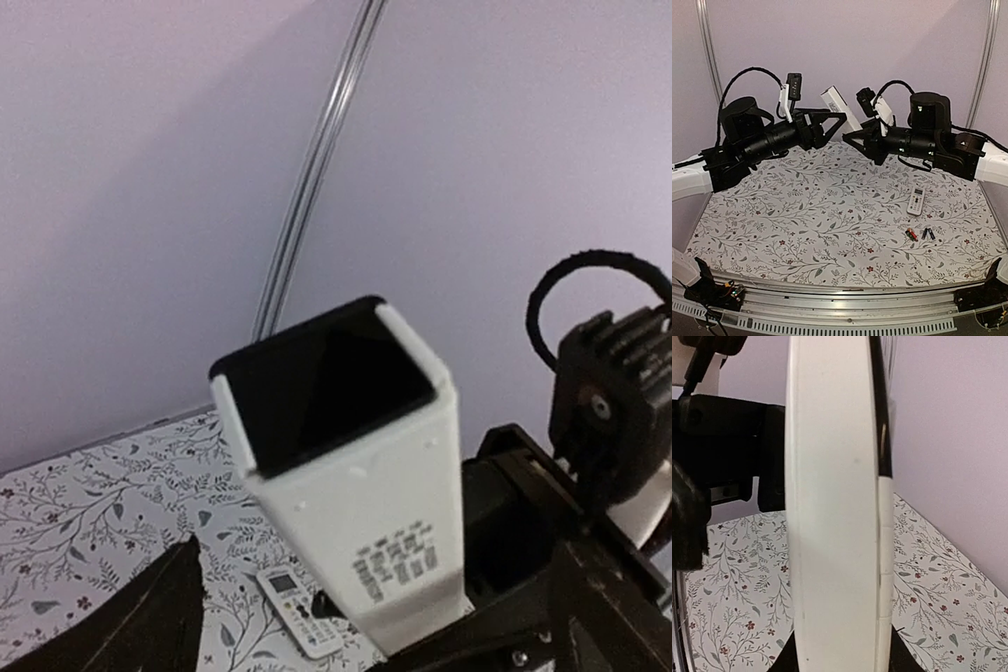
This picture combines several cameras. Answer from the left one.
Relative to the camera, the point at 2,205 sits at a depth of 41.7 cm.
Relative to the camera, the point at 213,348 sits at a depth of 83.2 cm.
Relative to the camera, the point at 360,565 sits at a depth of 7.3 cm.
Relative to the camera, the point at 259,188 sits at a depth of 74.5 cm.
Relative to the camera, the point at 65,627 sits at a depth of 37.8 cm.
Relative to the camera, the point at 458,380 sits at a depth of 74.0 cm.
